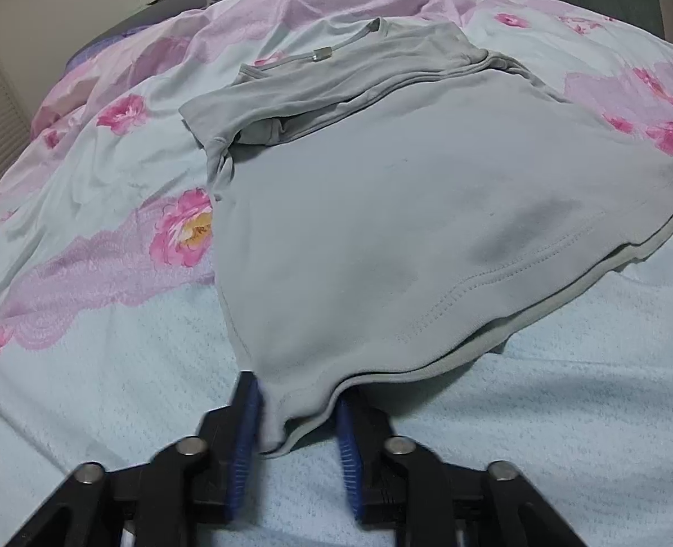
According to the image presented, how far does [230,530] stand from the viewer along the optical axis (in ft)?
0.24

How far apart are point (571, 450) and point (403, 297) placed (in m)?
0.07

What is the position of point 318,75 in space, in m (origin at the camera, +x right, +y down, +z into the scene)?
(-0.012, -0.193, 0.298)

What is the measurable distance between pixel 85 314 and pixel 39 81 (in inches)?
96.60

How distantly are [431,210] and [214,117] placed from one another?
0.23 m

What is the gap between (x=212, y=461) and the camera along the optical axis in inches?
2.74

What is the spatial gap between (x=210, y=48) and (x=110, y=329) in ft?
1.32

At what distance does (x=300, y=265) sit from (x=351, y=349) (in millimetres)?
49

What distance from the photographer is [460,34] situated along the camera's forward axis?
1.020ft

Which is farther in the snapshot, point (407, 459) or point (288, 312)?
point (288, 312)

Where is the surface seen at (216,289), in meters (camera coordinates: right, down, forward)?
(-0.053, 0.007, 0.147)

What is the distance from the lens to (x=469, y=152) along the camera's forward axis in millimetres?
172

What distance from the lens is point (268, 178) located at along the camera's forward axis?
0.694 ft

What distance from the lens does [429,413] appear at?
0.09m

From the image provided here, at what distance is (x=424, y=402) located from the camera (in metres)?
0.09

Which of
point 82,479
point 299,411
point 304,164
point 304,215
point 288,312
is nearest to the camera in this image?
point 82,479

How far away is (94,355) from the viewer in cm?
12.6

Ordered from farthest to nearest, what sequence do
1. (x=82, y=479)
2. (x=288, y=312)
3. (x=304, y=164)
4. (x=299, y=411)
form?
(x=304, y=164) > (x=288, y=312) > (x=299, y=411) > (x=82, y=479)

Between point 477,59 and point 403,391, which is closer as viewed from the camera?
point 403,391

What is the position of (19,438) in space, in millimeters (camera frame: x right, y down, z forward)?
(-128, 67, 84)

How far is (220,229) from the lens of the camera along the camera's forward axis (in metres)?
0.18

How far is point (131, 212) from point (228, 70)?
247mm

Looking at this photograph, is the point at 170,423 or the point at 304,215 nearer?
the point at 170,423
